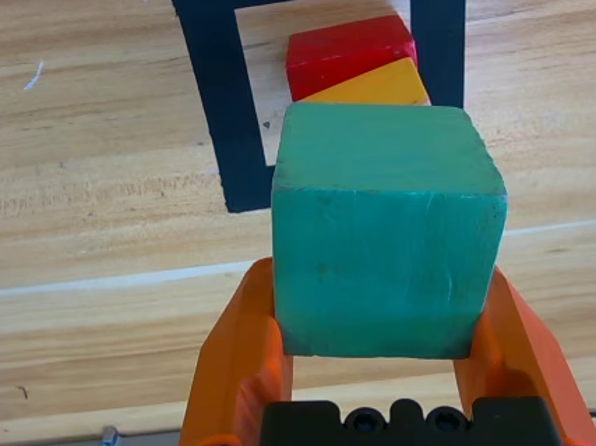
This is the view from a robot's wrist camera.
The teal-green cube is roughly 4.2 cm across.
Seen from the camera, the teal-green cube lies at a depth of 9.7 cm.
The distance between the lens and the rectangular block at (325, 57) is 16.6 cm.
